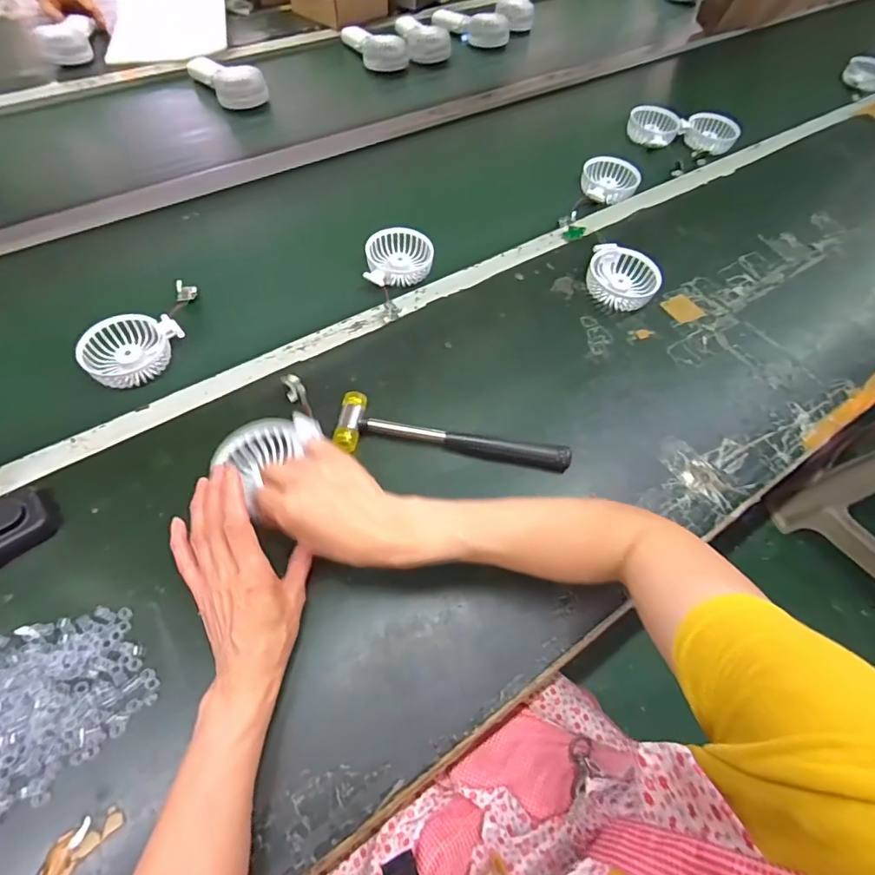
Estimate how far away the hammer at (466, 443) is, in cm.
51.1
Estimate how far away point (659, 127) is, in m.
0.887
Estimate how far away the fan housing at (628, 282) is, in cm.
65.1
